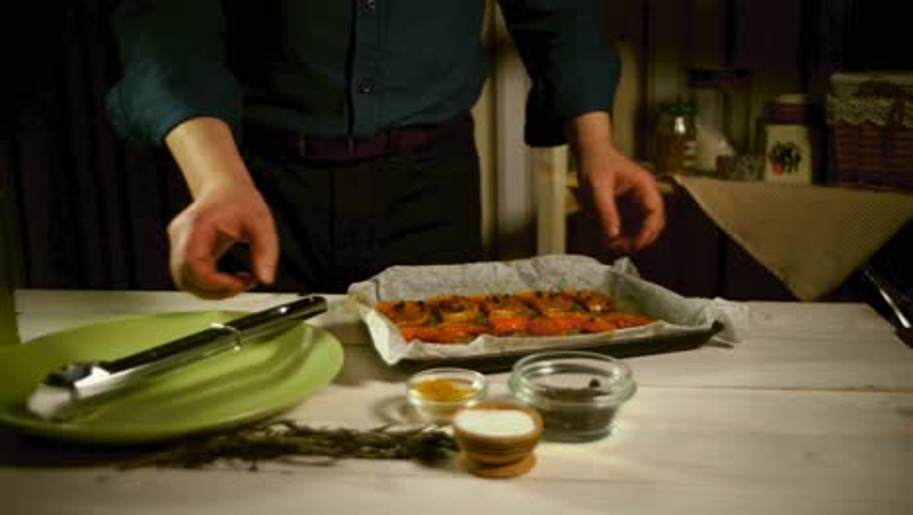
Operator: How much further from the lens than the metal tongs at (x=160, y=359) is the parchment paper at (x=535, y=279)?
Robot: Approximately 1.3 ft.
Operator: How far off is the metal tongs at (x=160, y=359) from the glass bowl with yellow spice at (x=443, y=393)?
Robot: Approximately 0.7 ft.
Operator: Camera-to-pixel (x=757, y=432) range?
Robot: Approximately 4.0 ft.
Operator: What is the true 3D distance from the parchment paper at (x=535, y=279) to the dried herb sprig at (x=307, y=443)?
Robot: Approximately 1.6 ft.
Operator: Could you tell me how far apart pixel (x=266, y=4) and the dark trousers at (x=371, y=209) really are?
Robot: Approximately 0.9 ft.
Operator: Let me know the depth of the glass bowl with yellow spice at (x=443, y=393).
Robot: Approximately 4.1 ft.
